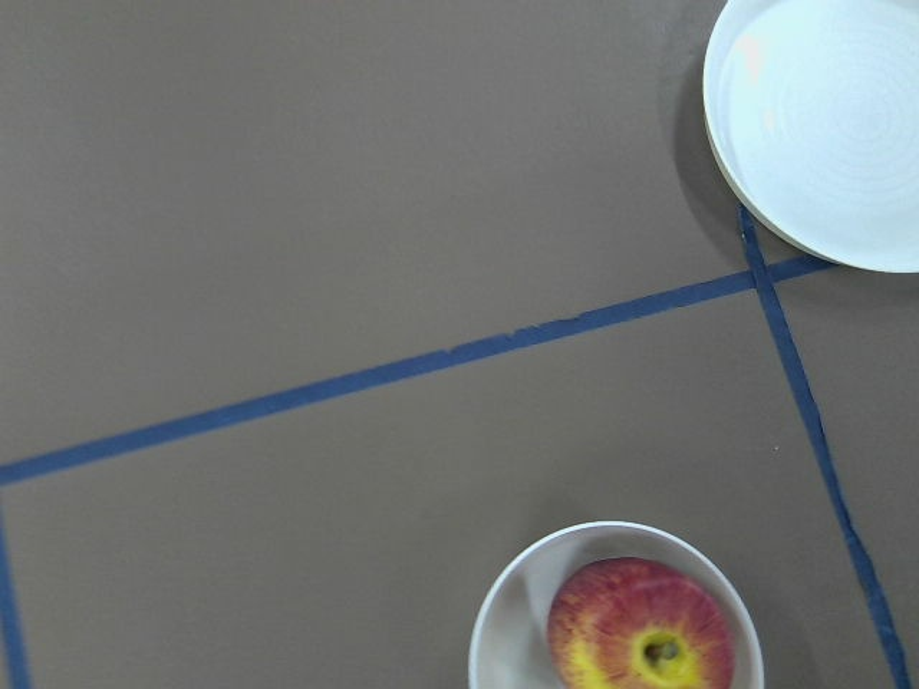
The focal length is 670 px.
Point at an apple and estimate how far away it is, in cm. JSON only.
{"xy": [633, 625], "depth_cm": 27.1}
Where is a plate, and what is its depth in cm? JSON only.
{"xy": [809, 79], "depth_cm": 35.7}
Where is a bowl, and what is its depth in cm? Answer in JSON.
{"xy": [509, 649], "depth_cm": 30.1}
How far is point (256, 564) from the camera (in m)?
0.32
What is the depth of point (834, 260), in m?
0.34
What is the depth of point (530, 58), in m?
0.36
